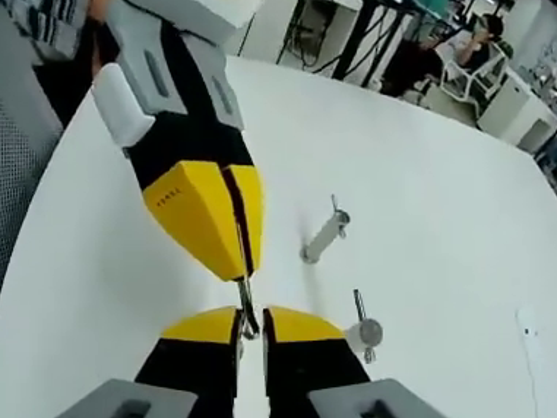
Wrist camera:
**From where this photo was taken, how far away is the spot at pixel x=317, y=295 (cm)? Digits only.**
25.7

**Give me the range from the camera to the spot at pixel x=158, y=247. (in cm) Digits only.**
23.2

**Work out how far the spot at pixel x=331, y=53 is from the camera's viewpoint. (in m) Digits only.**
2.078

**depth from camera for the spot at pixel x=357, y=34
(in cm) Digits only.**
68.8

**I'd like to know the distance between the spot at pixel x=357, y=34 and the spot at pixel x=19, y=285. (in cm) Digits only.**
83.0

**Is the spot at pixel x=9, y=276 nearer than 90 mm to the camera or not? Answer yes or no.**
No.

